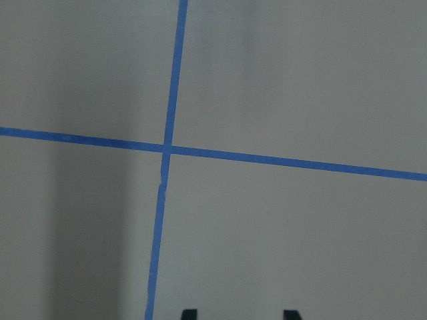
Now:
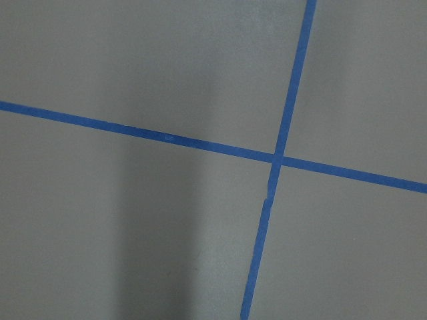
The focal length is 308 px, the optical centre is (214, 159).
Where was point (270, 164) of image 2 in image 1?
[161, 153]
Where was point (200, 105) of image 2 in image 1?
[93, 106]
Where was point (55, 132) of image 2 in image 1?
out of view
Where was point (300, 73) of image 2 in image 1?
[178, 74]
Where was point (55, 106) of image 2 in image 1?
out of view
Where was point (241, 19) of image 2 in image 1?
[123, 31]
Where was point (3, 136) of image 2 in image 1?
out of view
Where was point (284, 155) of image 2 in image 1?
[172, 144]
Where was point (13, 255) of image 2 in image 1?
out of view
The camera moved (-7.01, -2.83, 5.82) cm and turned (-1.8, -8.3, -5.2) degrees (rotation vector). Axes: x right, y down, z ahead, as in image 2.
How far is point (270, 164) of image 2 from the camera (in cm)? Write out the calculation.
Same point in image 1: (161, 153)
Lens distortion: small
Corrected for the turn = (161, 153) rotated by (1.8, 8.3, 5.2) degrees = (207, 141)
Parallax in x = 207 - 270 = -63 px
Pixels from centre = 207 - 214 = -7 px
Depth = (focal length × move right - pixels from centre × move ahead) / parallax = (308 × (-7.01) - (-7) × 5.82) / (-63) = (-2159.08 - (-40.74)) / (-63) = -2118.34 / (-63) = 33.6 cm
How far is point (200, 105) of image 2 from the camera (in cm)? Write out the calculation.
Same point in image 1: (93, 106)
Lens distortion: small
Corrected for the turn = (93, 106) rotated by (1.8, 8.3, 5.2) degrees = (147, 90)
Parallax in x = 147 - 200 = -53 px
Pixels from centre = 147 - 214 = -67 px
Depth = (focal length × move right - pixels from centre × move ahead) / parallax = (308 × (-7.01) - (-67) × 5.82) / (-53) = (-2159.08 - (-389.94)) / (-53) = -1769.14 / (-53) = 33.4 cm
